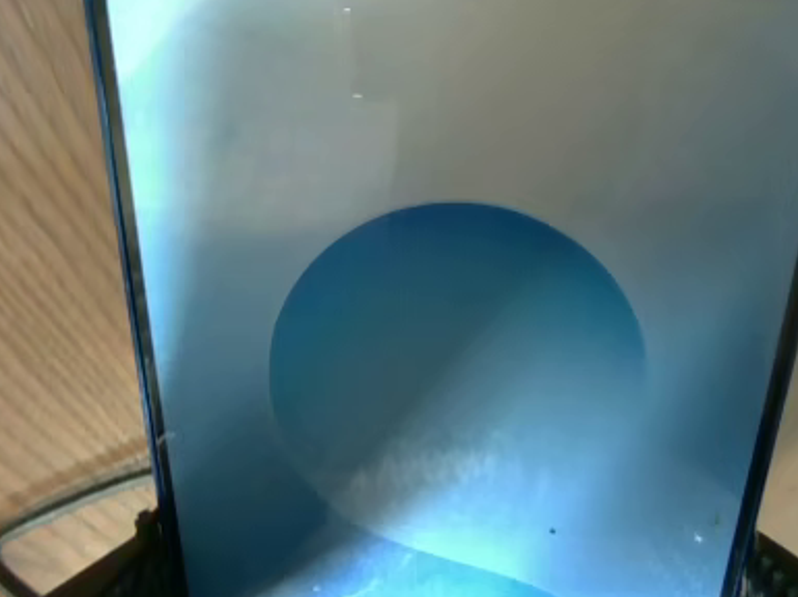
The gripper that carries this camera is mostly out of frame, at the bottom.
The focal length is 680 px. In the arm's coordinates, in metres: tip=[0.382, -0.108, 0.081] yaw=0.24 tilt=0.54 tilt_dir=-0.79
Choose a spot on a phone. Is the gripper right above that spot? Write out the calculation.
Phone: pixel (475, 164)
Spot straight below the gripper: (448, 572)
Gap right in the picture ≈ 0.009 m
Gap up in the picture ≈ 0.051 m
Picture right, in the arm's axes = (cos(yaw), sin(yaw)) = (cos(0.24), sin(0.24)) = (0.971, 0.238)
Picture up, in the arm's axes = (-sin(yaw), cos(yaw)) = (-0.238, 0.971)
Move = gap right × picture right + gap up × picture up = 0.009 × (0.971, 0.238) + 0.051 × (-0.238, 0.971) = (-0.003, 0.052) m
Goal = tip + move = (0.382, -0.108) + (-0.003, 0.052) = (0.379, -0.056) m
Length of the move = √((-0.003)² + 0.052²) = 0.052 m
Lined up (within 0.02 m)? 0.052 ≥ 0.02, so no
